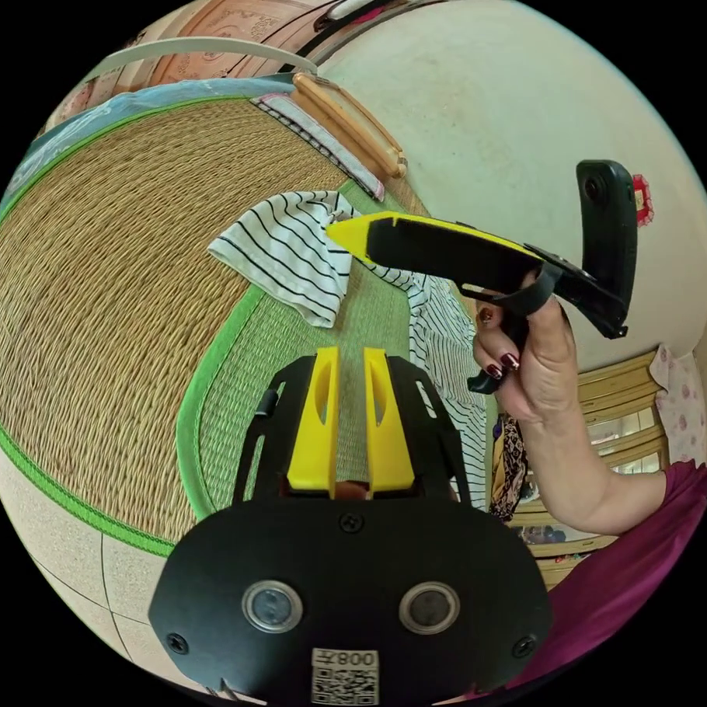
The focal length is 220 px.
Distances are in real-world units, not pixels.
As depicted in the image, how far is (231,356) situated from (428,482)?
6.71 inches

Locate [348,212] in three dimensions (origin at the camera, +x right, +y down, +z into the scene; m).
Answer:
(-0.008, -0.240, 0.328)

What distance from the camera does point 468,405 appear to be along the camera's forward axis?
1.946ft

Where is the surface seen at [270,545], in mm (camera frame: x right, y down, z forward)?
(-20, 47, 39)

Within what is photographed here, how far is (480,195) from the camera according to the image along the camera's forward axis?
67.6 centimetres

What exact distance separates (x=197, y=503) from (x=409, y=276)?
455mm

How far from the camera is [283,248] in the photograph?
0.737 ft

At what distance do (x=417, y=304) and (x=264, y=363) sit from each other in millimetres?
343

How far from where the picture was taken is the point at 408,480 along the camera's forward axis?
2.40 inches

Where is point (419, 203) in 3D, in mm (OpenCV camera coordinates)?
(276, -621, 762)

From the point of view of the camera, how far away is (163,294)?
132mm

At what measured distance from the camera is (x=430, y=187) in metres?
0.718

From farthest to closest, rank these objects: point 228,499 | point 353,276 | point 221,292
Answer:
point 353,276
point 221,292
point 228,499

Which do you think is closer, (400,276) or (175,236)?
(175,236)

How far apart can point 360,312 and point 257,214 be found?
0.611 feet

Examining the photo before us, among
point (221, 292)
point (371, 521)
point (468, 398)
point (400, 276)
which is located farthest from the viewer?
point (468, 398)

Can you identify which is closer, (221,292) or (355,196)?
(221,292)

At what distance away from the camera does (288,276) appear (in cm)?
22.3

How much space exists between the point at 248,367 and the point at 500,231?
1125 millimetres

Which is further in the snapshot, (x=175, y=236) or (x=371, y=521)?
(x=175, y=236)

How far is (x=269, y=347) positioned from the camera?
195 millimetres

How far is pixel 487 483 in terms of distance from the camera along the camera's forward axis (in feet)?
2.213

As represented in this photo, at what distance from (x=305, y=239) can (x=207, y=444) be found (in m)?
0.246
